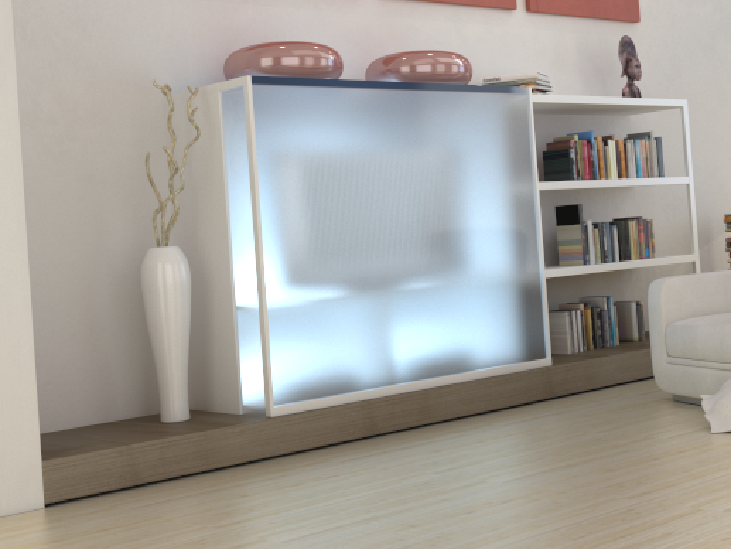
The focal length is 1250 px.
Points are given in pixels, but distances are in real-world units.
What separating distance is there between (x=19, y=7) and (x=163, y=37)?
0.66 meters

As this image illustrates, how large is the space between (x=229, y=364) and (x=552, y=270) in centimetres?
198

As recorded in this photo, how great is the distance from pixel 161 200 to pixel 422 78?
4.62 feet

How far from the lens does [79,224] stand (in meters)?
5.44

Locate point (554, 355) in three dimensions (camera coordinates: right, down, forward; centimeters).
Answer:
(102, 44, 669)

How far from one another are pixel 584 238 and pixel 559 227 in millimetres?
177

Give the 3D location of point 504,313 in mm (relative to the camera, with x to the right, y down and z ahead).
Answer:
(669, 187, 6026)

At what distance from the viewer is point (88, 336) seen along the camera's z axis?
5.45 metres

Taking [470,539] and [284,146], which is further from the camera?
[284,146]

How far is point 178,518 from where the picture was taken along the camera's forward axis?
4171 millimetres

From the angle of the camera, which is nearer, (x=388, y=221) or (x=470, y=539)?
(x=470, y=539)

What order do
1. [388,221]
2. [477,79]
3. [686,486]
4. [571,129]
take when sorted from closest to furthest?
1. [686,486]
2. [388,221]
3. [477,79]
4. [571,129]

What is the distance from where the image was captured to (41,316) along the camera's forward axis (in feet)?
17.5

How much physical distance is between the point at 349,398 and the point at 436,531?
5.98 feet

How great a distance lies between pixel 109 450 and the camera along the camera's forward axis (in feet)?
15.5

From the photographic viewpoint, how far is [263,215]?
5.19 m

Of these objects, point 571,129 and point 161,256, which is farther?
point 571,129

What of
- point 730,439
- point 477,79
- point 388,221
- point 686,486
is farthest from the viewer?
point 477,79

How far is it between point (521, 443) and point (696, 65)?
4084 millimetres

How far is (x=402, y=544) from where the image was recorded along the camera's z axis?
354 cm

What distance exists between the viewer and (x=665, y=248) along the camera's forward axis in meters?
7.88

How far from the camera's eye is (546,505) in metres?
3.84

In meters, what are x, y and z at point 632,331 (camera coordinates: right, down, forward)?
(1.52, 0.33, 7.07)
